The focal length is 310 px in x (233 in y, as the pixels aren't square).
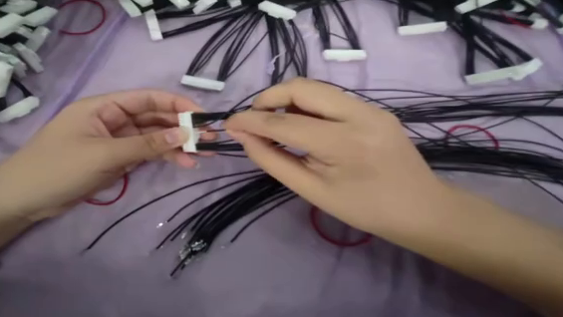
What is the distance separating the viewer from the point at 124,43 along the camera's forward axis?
211 millimetres

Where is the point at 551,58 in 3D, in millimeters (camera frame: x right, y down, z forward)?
(218, -112, 291)

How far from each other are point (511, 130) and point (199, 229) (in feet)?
0.81

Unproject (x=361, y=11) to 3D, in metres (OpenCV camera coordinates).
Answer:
(0.070, -0.164, 0.256)

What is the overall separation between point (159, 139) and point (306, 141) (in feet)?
0.27

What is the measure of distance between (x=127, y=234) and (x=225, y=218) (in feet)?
0.21

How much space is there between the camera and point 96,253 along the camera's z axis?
19.8cm

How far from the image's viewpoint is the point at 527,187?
271mm

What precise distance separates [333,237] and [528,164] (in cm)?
15.9

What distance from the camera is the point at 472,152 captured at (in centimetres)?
26.2

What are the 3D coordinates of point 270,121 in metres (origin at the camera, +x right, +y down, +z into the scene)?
(-0.005, -0.024, 0.159)

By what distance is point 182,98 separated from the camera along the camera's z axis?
17.9 cm

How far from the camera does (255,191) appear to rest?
22.5 centimetres

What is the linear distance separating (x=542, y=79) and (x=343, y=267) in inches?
9.73

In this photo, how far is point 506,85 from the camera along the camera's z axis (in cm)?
28.0

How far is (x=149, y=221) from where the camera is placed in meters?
0.21

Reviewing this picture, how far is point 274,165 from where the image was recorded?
174 millimetres
